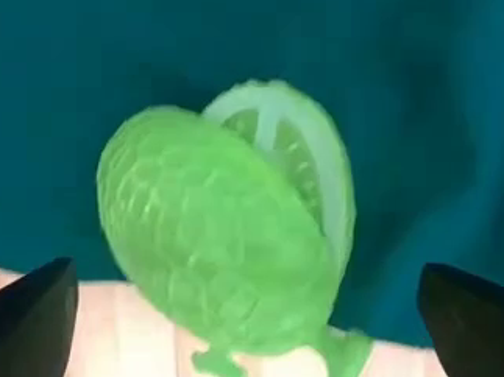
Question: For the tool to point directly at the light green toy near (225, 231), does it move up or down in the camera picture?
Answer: up

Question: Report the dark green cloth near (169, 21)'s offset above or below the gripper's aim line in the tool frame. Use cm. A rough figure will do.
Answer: up: 5 cm

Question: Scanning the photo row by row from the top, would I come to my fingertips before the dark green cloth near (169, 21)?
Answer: no

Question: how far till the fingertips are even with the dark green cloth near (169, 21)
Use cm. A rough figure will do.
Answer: approximately 4 cm

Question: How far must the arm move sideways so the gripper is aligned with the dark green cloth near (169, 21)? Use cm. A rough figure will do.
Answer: left: 2 cm

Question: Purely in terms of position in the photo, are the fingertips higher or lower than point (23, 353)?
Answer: higher

